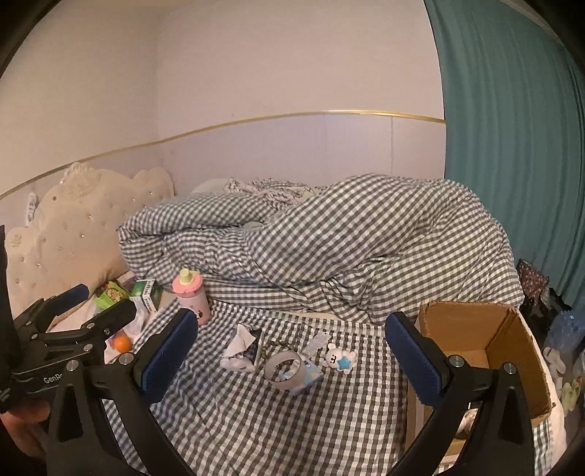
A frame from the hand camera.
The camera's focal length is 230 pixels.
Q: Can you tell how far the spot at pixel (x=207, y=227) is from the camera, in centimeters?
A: around 66.8 cm
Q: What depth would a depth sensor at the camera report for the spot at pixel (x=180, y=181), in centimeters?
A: around 159.2 cm
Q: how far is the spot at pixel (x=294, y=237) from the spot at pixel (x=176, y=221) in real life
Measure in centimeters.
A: around 38.5 cm
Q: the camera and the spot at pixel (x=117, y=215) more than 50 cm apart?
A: yep
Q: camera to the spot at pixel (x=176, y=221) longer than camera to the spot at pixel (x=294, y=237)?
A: yep
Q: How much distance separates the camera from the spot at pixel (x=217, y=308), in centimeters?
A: around 61.7 cm
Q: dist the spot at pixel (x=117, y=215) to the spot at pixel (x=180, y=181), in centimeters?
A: around 61.5 cm
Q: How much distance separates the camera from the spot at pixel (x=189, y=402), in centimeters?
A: around 33.4 cm
